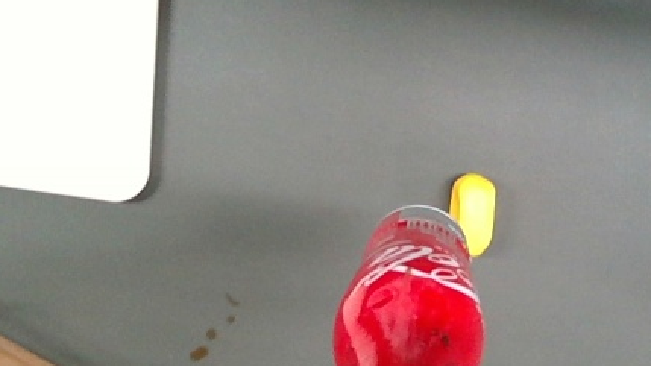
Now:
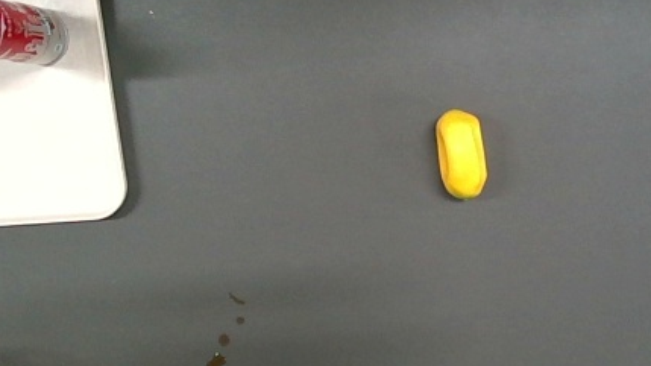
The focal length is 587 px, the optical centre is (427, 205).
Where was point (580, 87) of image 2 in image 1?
[593, 173]
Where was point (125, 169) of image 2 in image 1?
[151, 159]
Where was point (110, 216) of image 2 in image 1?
[127, 200]
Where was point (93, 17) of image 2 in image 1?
[150, 8]
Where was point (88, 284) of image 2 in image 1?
[92, 257]
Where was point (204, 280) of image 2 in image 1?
[204, 275]
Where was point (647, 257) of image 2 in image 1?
[617, 337]
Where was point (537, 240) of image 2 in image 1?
[522, 302]
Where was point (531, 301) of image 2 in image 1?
[504, 355]
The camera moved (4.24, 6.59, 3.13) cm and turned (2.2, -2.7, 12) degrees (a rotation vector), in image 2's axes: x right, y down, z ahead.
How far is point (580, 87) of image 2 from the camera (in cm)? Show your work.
Match in image 1: (593, 173)
Lens distortion: small
With the camera's turn undone = (593, 173) rotated by (-2.2, 2.7, -12) degrees = (615, 158)
Parallax in y = 158 - 87 = 71 px
Pixels from centre = 158 - 205 = -47 px
Depth = (focal length * move down - pixels from centre * move ahead) / parallax = (587 * 6.59 - (-47) * 3.13) / 71 = (3868.33 - (-147.11)) / 71 = 4015.44 / 71 = 56.6 cm
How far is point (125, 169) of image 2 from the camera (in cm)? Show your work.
Match in image 1: (151, 159)
Lens distortion: small
With the camera's turn undone = (151, 159) rotated by (-2.2, 2.7, -12) degrees = (183, 236)
Parallax in y = 236 - 169 = 67 px
Pixels from centre = 236 - 205 = 31 px
Depth = (focal length * move down - pixels from centre * move ahead) / parallax = (587 * 6.59 - 31 * 3.13) / 67 = (3868.33 - 97.03) / 67 = 3771.3 / 67 = 56.3 cm
